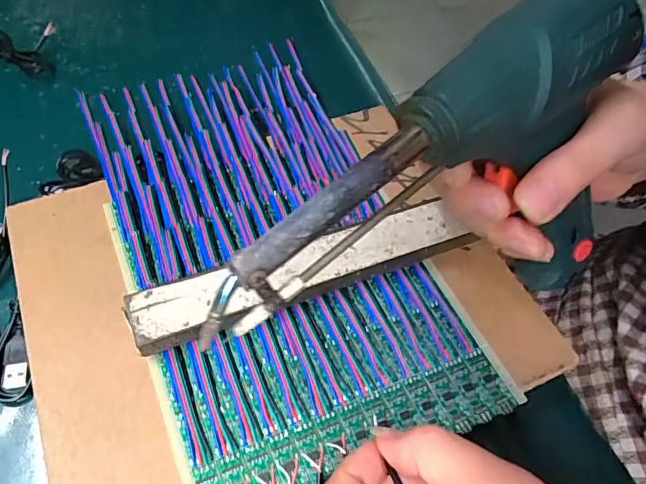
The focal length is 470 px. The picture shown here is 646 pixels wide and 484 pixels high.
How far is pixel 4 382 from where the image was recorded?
0.24m

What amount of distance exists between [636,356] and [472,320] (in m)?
0.10

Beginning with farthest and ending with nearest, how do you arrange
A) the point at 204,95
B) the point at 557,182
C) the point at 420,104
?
the point at 204,95, the point at 557,182, the point at 420,104

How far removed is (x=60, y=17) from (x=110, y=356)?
1.178 feet

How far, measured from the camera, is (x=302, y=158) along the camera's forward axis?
1.001 ft

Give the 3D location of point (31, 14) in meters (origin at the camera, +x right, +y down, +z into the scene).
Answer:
(-0.273, -0.212, 0.430)

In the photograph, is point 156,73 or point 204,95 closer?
point 204,95

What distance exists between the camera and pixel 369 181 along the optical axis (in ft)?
0.55

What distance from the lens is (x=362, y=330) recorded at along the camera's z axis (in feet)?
0.81

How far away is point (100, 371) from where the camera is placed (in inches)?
8.72

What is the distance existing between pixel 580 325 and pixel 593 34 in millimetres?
207

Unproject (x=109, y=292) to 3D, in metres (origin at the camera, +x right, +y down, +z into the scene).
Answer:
(-0.118, 0.028, 0.247)

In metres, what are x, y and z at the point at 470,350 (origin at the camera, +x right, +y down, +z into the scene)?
(0.075, 0.057, 0.248)

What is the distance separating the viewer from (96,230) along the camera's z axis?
26.7cm

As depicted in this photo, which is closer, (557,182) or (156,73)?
(557,182)

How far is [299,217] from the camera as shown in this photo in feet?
0.54

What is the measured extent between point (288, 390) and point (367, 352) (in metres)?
0.04

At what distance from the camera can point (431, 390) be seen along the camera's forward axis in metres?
0.23

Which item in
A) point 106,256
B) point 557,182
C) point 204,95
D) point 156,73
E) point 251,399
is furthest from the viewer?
point 156,73

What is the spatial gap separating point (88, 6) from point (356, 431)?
1.502 ft

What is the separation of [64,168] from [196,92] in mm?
109

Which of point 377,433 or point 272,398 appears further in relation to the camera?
point 272,398

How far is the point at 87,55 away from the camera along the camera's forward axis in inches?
16.07
